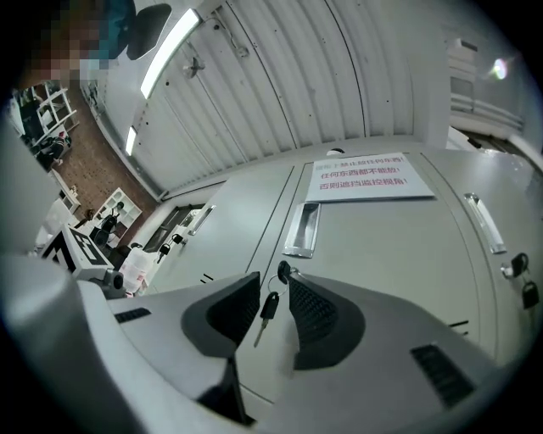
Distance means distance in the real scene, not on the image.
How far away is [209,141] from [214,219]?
6.170 ft

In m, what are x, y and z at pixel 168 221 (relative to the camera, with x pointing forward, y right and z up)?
(2.934, -2.899, -0.253)

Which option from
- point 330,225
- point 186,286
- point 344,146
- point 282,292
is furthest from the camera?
point 344,146

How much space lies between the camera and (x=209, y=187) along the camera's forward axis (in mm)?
2064

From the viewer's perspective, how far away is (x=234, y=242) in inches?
8.90

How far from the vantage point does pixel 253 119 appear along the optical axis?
4.097 feet

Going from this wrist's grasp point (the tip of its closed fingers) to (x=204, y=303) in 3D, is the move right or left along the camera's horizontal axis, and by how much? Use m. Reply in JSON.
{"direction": "left", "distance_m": 0.028}

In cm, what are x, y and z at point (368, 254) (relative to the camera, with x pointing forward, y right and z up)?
(12.4, 10.9, -4.9)

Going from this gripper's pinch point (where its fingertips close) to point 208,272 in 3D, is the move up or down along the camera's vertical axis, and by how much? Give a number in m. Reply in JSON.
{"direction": "down", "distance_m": 0.053}

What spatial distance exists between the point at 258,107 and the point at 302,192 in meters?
1.413

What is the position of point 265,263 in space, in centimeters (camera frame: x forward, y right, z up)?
(17.3, -1.1, -7.2)

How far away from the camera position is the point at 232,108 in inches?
47.00

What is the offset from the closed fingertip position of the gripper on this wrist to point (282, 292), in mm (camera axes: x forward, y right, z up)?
(31, 17, -42)

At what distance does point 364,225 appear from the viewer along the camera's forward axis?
0.150m

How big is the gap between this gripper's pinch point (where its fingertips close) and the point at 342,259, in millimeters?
92

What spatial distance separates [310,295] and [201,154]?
242.6 cm

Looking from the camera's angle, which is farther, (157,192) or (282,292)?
(157,192)

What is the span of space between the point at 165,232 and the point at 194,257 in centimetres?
321.0

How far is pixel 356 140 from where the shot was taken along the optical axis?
1.034m

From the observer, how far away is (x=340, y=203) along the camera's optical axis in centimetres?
19.1

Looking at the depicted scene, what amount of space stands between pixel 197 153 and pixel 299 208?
238.1 centimetres

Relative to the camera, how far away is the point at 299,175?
298mm

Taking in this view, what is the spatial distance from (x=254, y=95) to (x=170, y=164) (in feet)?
8.191

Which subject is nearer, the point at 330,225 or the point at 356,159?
the point at 330,225

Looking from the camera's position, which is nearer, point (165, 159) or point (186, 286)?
point (186, 286)

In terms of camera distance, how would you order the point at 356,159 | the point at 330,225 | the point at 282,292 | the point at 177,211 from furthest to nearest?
the point at 177,211, the point at 356,159, the point at 330,225, the point at 282,292

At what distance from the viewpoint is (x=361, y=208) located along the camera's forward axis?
17.0 centimetres
